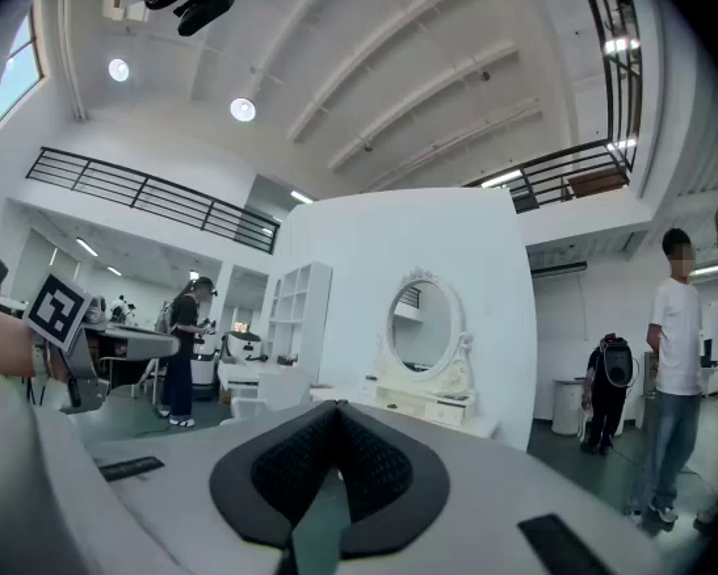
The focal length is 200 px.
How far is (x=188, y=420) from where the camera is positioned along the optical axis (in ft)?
4.16

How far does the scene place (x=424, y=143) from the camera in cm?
436.2

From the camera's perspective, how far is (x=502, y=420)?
0.73 metres

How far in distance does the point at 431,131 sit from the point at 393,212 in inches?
162.77

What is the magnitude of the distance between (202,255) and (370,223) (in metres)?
3.23

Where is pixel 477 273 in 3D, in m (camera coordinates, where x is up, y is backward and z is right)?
(0.082, -1.054, 0.669)

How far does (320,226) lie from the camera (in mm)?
2637

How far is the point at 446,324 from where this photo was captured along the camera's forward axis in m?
1.11

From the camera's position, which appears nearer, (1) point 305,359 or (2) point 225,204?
(1) point 305,359

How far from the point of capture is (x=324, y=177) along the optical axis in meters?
5.30

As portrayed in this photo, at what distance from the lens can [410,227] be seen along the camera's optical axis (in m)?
1.50

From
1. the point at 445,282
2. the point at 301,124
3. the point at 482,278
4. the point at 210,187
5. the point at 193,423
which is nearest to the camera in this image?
the point at 482,278

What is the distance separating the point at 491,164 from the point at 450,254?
481.2 cm

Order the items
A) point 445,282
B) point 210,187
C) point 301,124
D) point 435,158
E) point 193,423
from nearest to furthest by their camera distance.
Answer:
1. point 445,282
2. point 193,423
3. point 210,187
4. point 301,124
5. point 435,158

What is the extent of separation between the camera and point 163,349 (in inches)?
6.97

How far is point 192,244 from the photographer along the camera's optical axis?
289.9 cm

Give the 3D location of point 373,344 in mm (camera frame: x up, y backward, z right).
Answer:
(-415, -1411, 109)

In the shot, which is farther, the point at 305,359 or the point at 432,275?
the point at 305,359

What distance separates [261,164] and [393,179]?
350.6cm

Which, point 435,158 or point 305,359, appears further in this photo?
point 435,158

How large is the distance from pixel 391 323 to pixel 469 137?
506.7cm

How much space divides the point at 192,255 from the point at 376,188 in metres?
5.09

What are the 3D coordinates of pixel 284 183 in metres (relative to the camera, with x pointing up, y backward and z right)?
(2.700, -4.535, -1.850)
